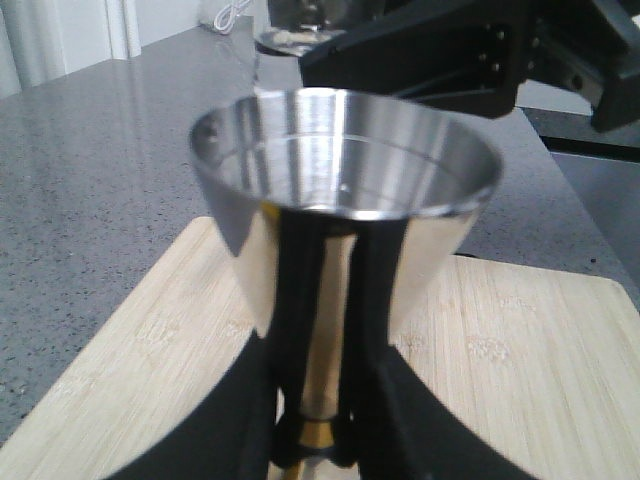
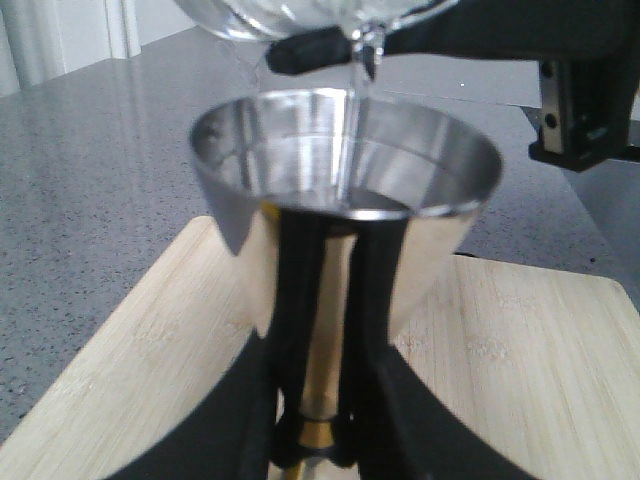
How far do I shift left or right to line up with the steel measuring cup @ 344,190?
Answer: right 0.5 centimeters
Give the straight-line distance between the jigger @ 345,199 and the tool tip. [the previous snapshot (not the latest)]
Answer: approx. 4.4 centimeters
